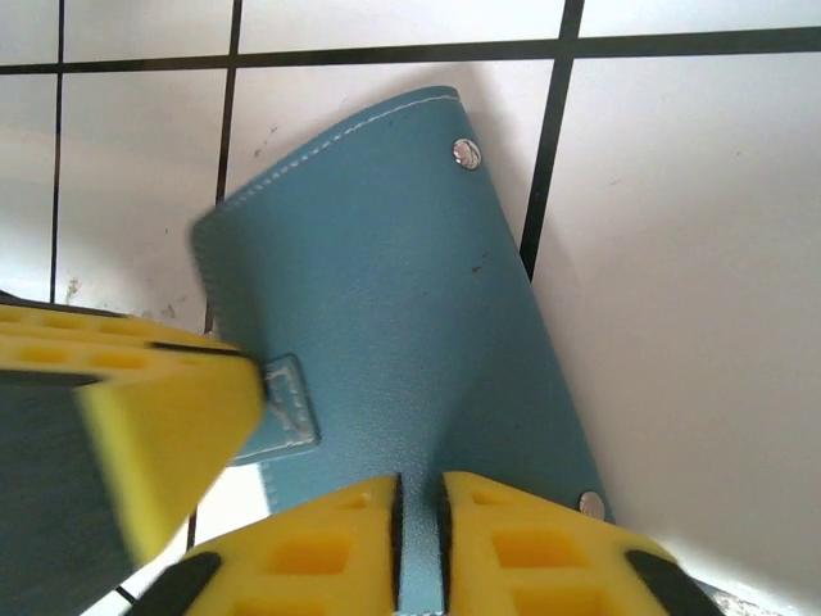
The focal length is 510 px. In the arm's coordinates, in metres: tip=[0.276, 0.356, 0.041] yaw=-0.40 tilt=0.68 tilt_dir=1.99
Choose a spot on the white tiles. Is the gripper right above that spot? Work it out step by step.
White tiles: pixel (693, 257)
Going straight down, the gripper lands at: (439, 488)
Offset right in the picture ≈ 0.043 m
Offset up in the picture ≈ 0.043 m
Picture right, in the arm's axes = (cos(yaw), sin(yaw)) = (cos(-0.40), sin(-0.40)) = (0.921, -0.389)
Picture up, in the arm's axes = (-sin(yaw), cos(yaw)) = (0.389, 0.921)
Move = offset right · picture right + offset up · picture up = 0.043 · (0.921, -0.389) + 0.043 · (0.389, 0.921) = (0.056, 0.023) m
New position = tip + move = (0.276, 0.356) + (0.056, 0.023) = (0.332, 0.379) m
Length of the move = √(0.056² + 0.023²) = 0.061 m
Lined up (within 0.02 m)? 0.061 ≥ 0.02, so no
